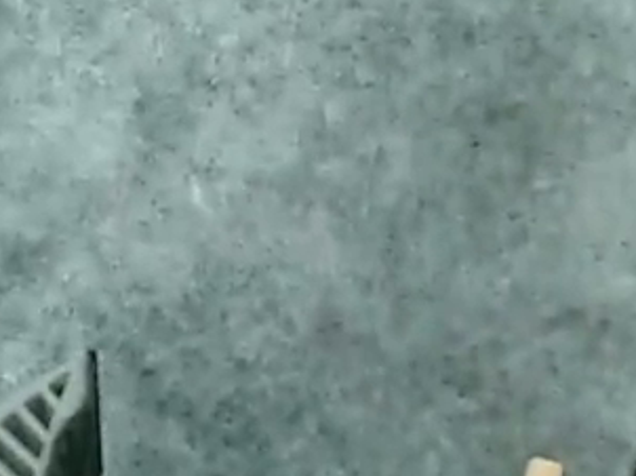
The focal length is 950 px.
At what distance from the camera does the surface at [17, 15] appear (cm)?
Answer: Around 14.3 cm
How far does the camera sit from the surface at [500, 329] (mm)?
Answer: Around 162 mm
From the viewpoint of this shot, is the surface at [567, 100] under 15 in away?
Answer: Yes
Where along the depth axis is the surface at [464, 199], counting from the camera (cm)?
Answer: Around 16.1 cm
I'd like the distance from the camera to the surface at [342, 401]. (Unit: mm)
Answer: Around 155 mm
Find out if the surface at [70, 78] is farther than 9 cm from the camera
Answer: Yes
